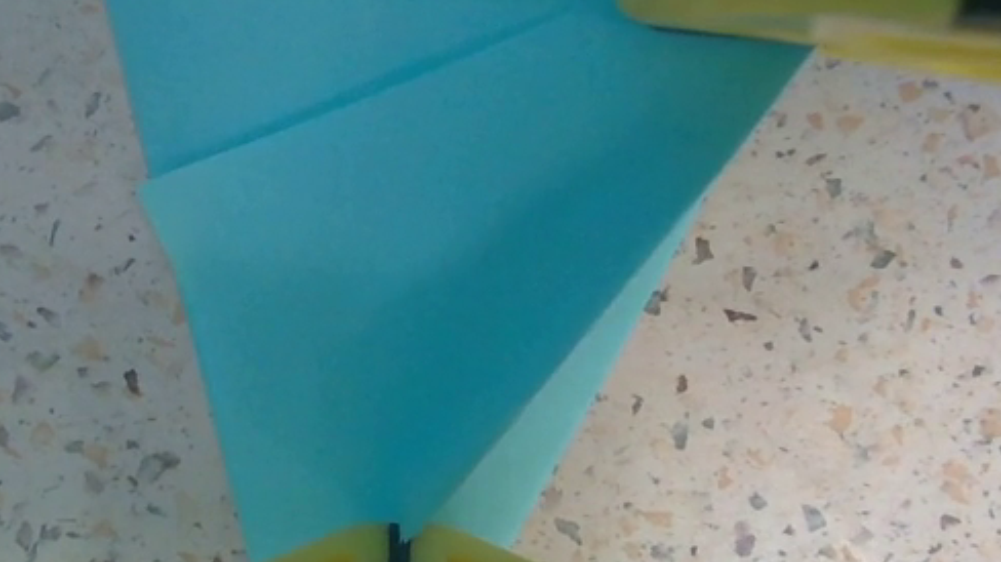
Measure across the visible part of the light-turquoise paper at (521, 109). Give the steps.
Actual size ≈ 9.2 cm
Edge pixels: (144, 192), (795, 49)
Size in the image = √((795 - 144)² + (192 - 49)²) = 667 px
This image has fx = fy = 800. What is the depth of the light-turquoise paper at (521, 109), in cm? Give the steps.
Depth = focal length × actual size / size in the image = 800 × 9.2 / 667 = 11.0 cm
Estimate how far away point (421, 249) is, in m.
0.109
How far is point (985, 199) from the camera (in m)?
0.107
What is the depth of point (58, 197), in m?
0.111
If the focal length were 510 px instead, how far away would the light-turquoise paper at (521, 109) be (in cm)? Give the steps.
Depth = focal length × actual size / size in the image = 510 × 9.2 / 667 = 7.0 cm
